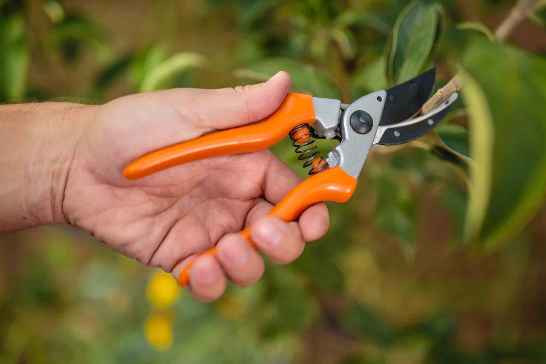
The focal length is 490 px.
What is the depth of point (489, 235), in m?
0.177
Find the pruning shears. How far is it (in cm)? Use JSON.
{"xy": [309, 125], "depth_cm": 30.1}
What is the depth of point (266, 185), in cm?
34.4
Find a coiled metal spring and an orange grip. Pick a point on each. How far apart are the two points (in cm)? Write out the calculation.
Coiled metal spring: at (307, 149), depth ≈ 30.8 cm
Orange grip: at (230, 139), depth ≈ 28.6 cm
Gap in the image plane ≈ 4.7 cm
Depth gap = 30.8 - 28.6 = 2.2 cm
Distance = sqrt(gap in the image plane^2 + depth gap^2) = sqrt(4.7^2 + 2.2^2) = 5.2 cm
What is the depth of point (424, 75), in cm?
29.0
